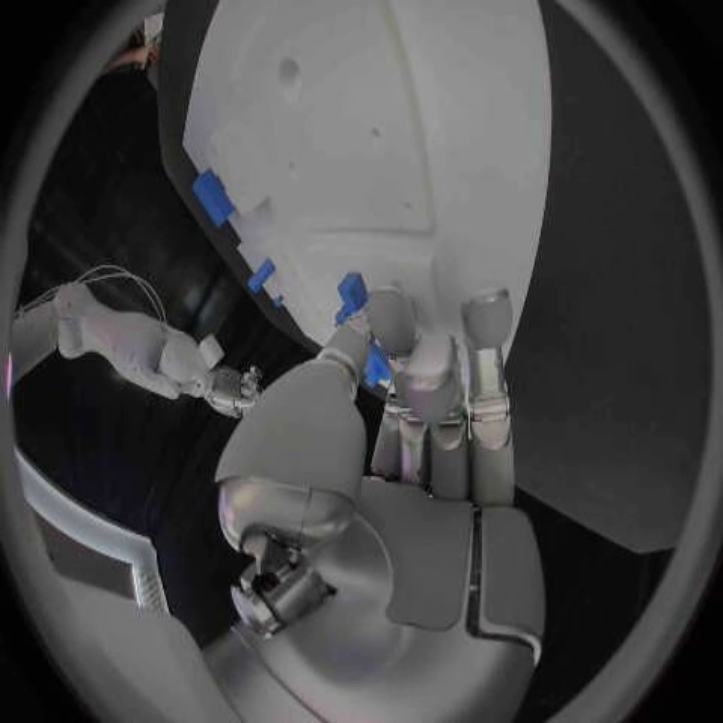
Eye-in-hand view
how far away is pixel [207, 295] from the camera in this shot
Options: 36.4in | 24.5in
36.4in
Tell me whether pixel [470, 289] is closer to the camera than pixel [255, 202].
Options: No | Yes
Yes
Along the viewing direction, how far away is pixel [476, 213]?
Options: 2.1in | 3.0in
3.0in
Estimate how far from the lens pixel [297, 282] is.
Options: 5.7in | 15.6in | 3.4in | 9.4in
9.4in
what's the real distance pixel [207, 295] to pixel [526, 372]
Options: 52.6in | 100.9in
52.6in
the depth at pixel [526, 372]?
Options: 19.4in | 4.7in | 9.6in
4.7in
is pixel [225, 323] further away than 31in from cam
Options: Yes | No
Yes
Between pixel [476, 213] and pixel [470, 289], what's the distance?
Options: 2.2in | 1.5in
1.5in
